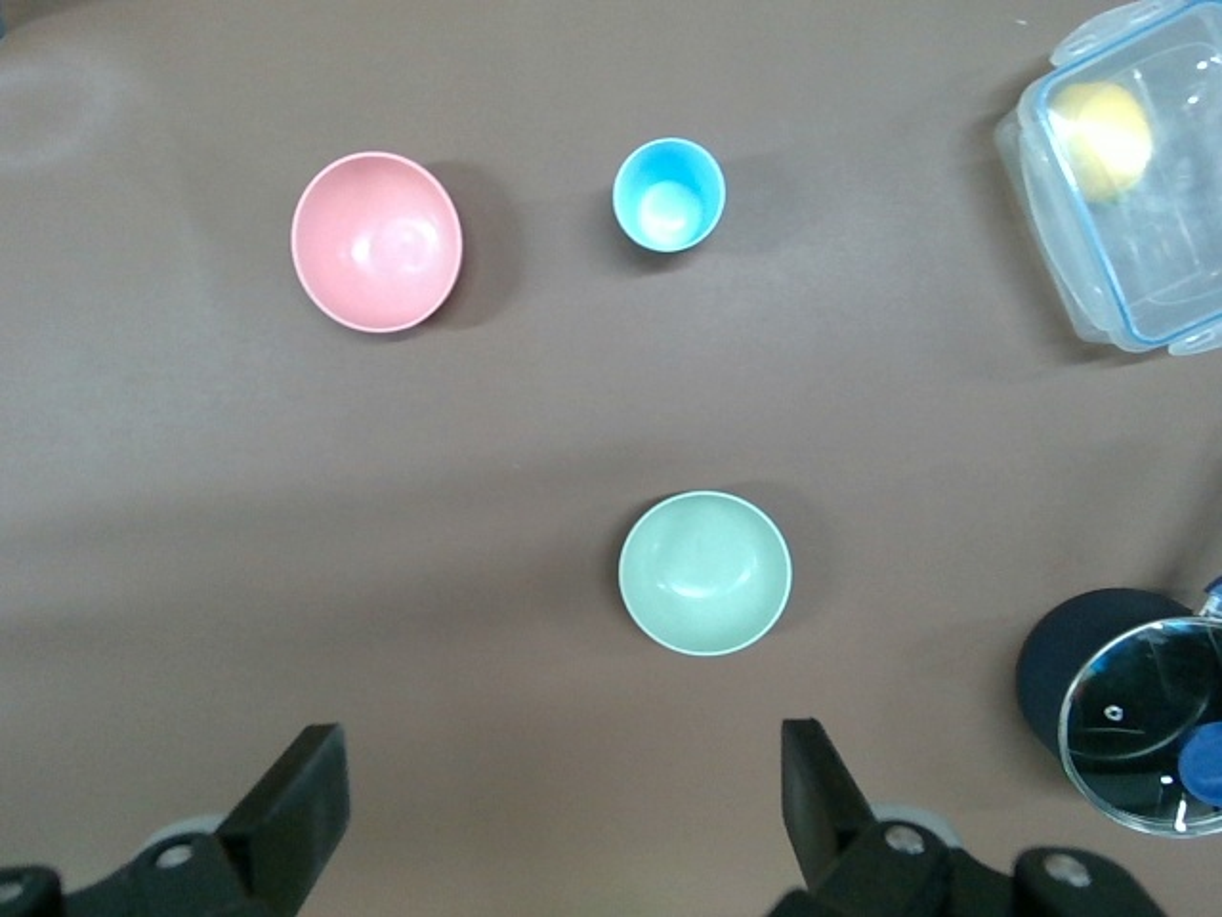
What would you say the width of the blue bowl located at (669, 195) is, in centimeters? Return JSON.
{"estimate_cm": 8.3}
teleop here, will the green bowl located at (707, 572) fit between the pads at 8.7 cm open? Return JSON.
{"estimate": false}
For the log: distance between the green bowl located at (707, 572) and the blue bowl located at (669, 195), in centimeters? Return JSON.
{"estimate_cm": 30.9}
